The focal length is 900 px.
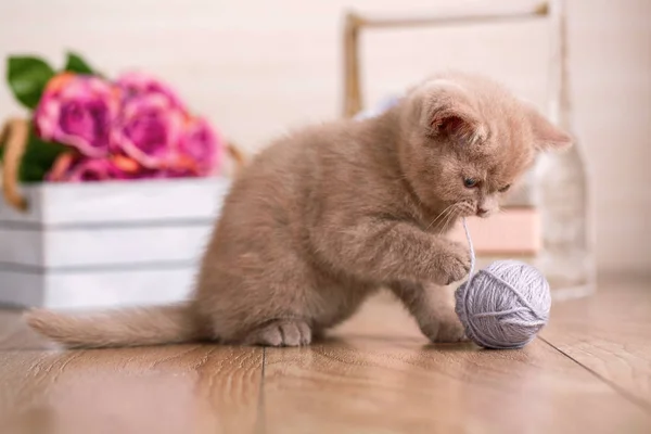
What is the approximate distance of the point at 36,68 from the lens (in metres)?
2.23

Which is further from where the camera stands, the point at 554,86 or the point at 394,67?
the point at 394,67

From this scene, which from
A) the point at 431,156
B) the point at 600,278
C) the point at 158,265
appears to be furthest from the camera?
the point at 600,278

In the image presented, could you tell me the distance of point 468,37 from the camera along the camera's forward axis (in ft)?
9.18

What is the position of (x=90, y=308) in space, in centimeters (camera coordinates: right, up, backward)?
(-54, -21, -204)

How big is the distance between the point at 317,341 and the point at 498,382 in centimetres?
49

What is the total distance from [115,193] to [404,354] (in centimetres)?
103

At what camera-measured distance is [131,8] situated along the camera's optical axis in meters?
2.76

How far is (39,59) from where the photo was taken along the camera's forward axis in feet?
7.39

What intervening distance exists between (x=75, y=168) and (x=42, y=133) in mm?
110

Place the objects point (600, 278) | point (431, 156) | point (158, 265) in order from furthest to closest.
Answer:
1. point (600, 278)
2. point (158, 265)
3. point (431, 156)

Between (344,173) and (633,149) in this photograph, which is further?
(633,149)

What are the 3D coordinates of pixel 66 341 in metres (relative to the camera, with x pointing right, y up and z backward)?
(-0.41, -0.19, -1.41)

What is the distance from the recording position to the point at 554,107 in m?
2.29

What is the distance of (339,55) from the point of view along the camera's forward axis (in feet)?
9.19

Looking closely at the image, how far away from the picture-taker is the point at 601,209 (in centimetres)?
281

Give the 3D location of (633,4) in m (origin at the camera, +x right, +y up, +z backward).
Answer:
(0.95, 0.65, -2.76)

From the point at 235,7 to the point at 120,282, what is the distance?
106cm

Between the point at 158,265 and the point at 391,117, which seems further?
the point at 158,265

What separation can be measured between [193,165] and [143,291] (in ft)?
1.12

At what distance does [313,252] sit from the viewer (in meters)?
1.40

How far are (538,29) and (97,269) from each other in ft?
5.07

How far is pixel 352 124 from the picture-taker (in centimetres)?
147
